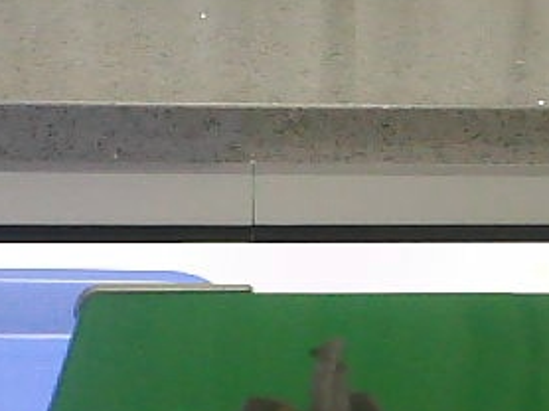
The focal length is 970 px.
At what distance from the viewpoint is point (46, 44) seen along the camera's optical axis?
67.8 cm

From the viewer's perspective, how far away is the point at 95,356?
40.2cm

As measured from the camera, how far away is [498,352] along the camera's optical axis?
0.41 metres

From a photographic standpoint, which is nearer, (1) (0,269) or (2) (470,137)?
(1) (0,269)

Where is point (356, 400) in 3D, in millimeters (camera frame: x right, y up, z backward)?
(10, -23, -112)

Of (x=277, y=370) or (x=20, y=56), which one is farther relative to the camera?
(x=20, y=56)

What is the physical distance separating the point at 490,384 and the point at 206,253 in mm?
262

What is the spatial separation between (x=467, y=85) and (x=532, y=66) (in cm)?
6.4

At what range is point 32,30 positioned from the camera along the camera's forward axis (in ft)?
2.31

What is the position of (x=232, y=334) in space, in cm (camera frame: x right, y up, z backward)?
(-1.8, -5.6, -41.8)

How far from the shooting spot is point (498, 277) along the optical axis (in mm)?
579

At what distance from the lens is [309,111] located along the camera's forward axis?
0.58m

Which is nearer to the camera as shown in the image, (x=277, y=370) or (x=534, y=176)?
(x=277, y=370)

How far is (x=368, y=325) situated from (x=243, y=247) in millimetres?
204

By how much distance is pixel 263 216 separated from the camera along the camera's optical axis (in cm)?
61.7

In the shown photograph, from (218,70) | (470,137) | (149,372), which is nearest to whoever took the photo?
(149,372)

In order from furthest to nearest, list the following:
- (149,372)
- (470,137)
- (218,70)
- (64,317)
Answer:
(218,70), (470,137), (64,317), (149,372)

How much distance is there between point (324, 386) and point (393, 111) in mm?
471

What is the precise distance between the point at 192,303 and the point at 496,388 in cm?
14.1

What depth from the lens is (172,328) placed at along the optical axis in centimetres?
42.0

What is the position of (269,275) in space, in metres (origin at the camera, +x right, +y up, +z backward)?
(-0.003, -0.043, -0.585)

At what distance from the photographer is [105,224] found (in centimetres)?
62.1

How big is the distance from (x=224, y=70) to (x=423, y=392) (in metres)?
0.32
